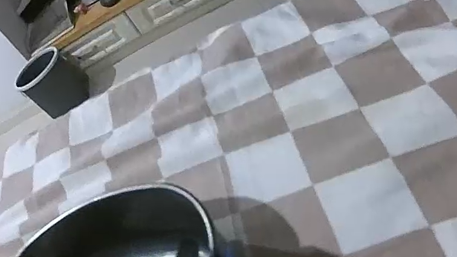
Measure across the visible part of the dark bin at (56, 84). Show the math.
Physical size ≈ 24.3 cm
Opposite edges: (37, 105), (72, 61)
Size in the image = √((72 − 37)² + (105 − 61)²) = 56 px
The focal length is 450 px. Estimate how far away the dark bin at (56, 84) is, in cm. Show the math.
Depth = focal length × physical size / size in the image = 450 × 24.3 / 56 = 195.3 cm
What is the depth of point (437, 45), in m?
0.248
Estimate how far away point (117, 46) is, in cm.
196.6
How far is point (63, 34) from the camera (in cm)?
193.3
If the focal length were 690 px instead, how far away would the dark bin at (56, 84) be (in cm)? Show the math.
Depth = focal length × physical size / size in the image = 690 × 24.3 / 56 = 299.4 cm
